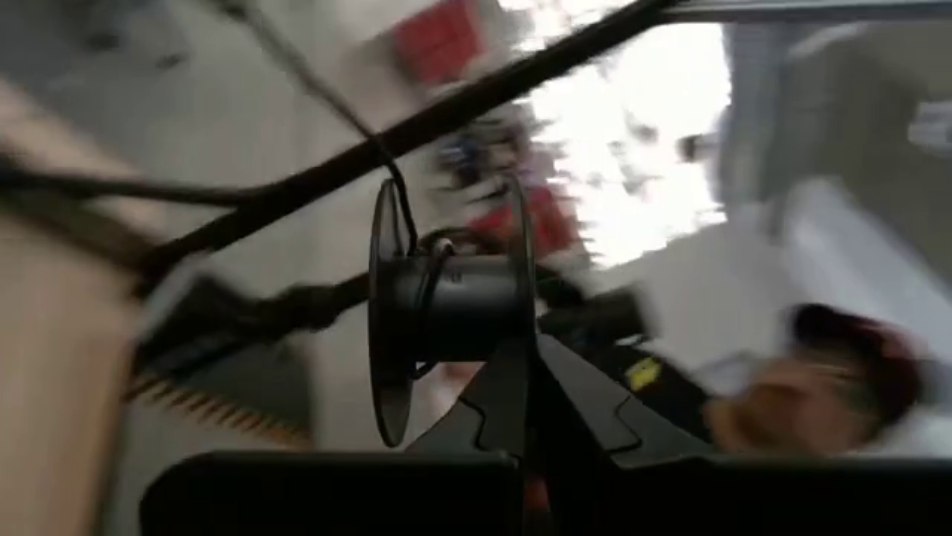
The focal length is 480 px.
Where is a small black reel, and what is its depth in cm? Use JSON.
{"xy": [473, 311], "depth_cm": 11.7}
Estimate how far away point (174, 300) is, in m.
0.691
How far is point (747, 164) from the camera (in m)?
3.279
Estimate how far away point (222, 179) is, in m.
2.398
